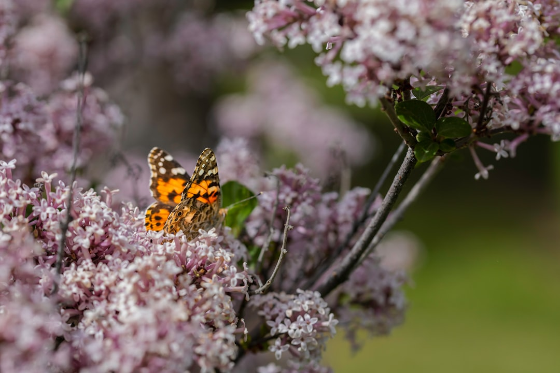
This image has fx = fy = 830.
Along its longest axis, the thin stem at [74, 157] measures 8.8 centimeters.
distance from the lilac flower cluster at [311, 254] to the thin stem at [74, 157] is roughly 12.8 centimeters
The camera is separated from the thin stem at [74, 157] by 27.8 centimeters.
